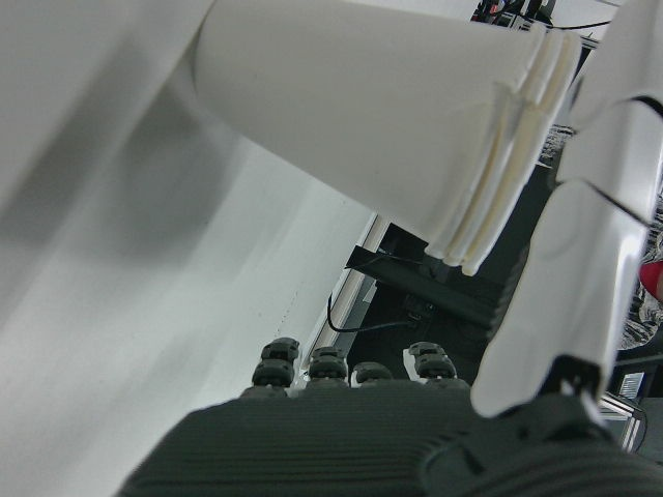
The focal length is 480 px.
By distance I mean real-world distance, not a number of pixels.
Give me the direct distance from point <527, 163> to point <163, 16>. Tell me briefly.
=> Roughly 118mm in a straight line.
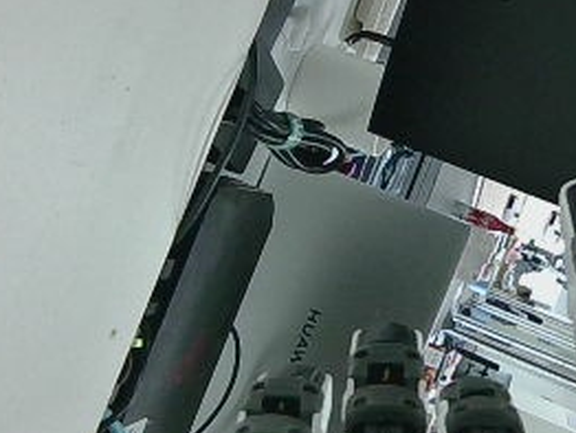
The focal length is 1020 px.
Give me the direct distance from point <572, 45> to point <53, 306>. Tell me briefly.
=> Roughly 425mm in a straight line.
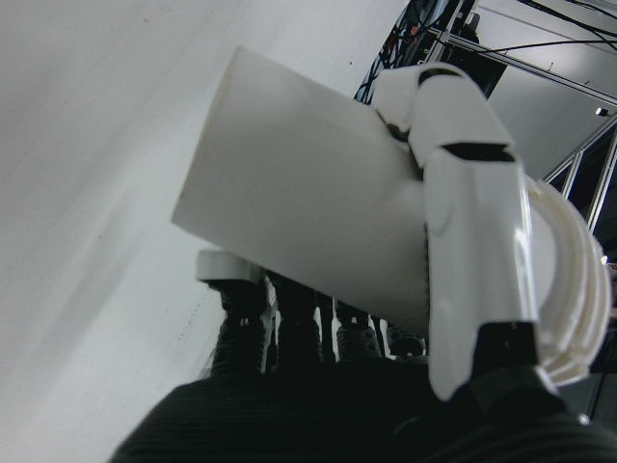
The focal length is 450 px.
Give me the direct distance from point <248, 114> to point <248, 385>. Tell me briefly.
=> Roughly 68mm in a straight line.
